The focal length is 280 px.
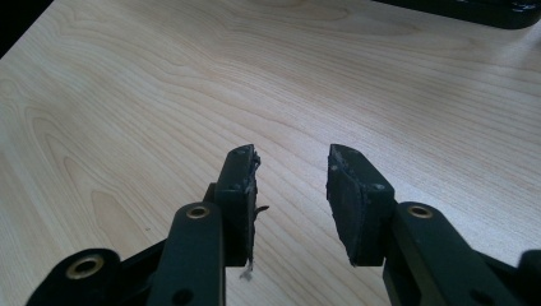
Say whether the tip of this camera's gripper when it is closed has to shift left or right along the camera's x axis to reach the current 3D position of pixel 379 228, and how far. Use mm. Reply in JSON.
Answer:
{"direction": "right", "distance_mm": 21}

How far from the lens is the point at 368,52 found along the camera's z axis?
184mm

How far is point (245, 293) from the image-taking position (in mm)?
153

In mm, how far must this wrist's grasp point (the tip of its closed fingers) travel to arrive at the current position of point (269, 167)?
65

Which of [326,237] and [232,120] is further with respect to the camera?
[232,120]

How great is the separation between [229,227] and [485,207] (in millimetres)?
126

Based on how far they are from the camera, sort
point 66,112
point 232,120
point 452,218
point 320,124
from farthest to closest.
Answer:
point 66,112 → point 232,120 → point 320,124 → point 452,218

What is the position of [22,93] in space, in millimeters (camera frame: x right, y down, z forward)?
(-293, -70, 326)

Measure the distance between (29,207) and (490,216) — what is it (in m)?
0.338

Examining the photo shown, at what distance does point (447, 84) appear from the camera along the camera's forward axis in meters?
0.158

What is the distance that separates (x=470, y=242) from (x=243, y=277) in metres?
0.116

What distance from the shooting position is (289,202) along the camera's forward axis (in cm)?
16.5

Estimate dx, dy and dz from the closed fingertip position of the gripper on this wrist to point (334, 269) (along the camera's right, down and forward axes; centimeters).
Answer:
(2.5, 5.4, 3.0)

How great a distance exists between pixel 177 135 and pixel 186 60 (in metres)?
0.075

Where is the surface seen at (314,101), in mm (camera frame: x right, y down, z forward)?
(30, -34, 185)

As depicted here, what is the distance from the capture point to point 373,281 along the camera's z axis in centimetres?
13.4

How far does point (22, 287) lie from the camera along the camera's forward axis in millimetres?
213

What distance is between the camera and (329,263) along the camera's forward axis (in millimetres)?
144

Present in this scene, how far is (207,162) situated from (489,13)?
194 millimetres

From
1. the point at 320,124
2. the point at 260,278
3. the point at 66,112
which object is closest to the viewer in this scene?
the point at 260,278

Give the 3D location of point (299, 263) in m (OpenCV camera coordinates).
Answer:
(0.016, 0.060, 0.150)

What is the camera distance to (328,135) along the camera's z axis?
0.172m

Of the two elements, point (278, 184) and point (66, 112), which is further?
point (66, 112)

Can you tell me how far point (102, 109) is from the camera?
0.858 feet

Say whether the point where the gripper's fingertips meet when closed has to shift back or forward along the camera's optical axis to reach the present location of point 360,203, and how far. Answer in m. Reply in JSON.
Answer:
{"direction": "back", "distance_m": 0.039}

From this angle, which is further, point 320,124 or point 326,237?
point 320,124

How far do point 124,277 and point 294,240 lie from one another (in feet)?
0.351
